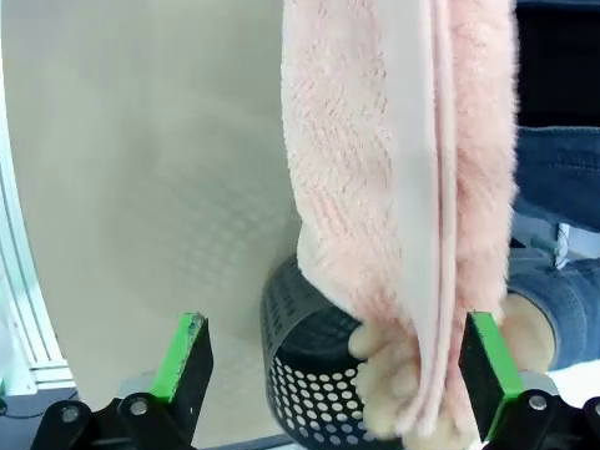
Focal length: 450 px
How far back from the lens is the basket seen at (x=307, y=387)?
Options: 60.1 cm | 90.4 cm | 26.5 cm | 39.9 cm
60.1 cm
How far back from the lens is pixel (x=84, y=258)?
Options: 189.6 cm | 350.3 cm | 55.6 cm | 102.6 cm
55.6 cm
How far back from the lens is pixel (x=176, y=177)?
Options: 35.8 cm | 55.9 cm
55.9 cm
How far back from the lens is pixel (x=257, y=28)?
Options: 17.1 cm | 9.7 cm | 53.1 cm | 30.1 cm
53.1 cm
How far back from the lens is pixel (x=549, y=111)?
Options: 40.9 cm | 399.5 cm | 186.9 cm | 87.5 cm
40.9 cm
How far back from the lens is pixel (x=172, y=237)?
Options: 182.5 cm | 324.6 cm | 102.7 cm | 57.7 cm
57.7 cm
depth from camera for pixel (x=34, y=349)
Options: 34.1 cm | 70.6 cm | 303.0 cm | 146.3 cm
70.6 cm
